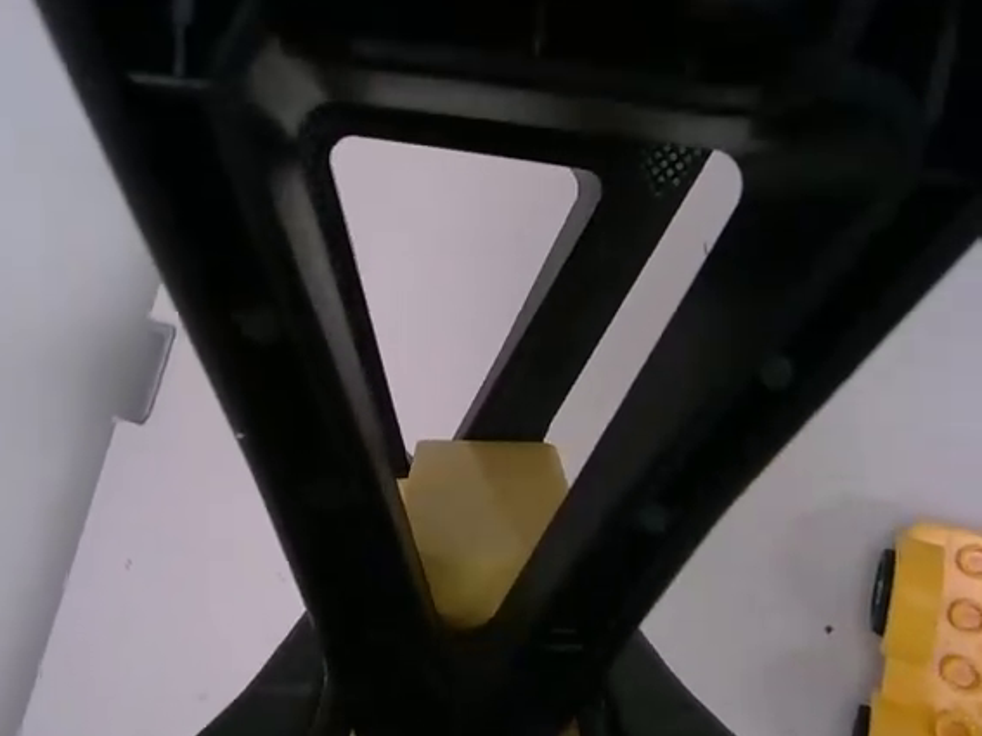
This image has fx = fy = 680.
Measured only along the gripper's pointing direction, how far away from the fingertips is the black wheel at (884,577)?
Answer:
8.6 cm more.
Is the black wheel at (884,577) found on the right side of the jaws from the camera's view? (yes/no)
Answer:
Yes
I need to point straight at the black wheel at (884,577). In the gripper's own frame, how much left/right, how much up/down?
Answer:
Move the gripper 13.7 cm to the right and 8.4 cm down.
